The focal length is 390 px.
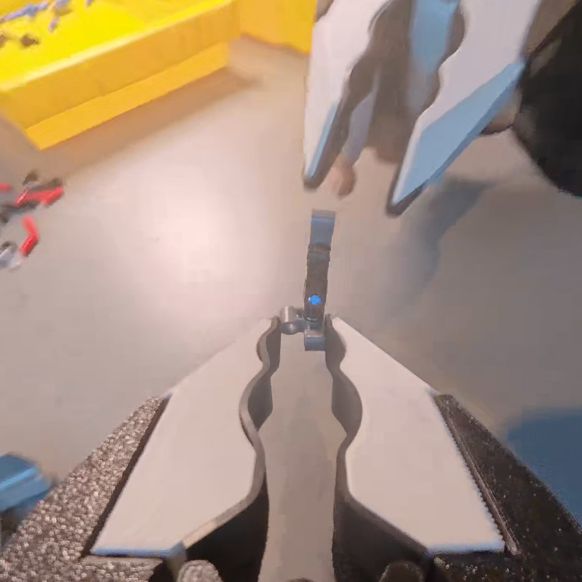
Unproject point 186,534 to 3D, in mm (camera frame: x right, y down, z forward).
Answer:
(-17, 41, 59)

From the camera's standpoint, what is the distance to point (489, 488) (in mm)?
66

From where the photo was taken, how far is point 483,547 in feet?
0.182

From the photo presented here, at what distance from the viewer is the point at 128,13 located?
504 mm

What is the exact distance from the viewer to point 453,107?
0.443 feet

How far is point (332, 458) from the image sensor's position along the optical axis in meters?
0.166

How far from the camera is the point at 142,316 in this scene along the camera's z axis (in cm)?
22.9

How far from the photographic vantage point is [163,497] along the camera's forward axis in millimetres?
67

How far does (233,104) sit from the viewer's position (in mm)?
376

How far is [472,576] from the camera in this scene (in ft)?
0.168
